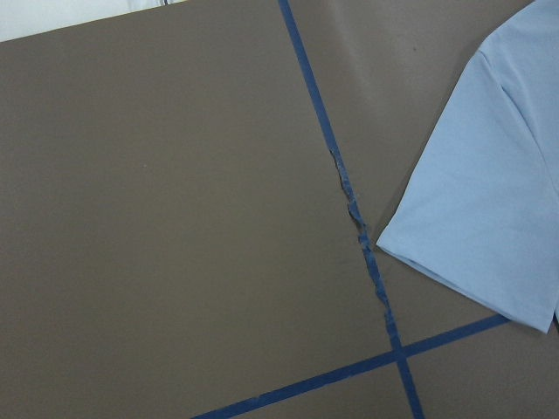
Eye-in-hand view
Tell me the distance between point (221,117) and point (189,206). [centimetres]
Roughly 9.5 cm.
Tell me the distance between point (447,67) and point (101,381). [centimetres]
Roughly 45.9 cm.
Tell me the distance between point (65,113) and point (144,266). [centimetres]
Roughly 17.1 cm.
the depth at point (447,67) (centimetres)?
Roughly 43.6 cm.
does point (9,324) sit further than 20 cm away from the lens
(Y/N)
Y.
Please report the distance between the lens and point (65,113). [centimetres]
Roughly 39.6 cm.
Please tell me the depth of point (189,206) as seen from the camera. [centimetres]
Roughly 38.8 cm.
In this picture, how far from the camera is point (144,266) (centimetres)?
Roughly 37.4 cm.
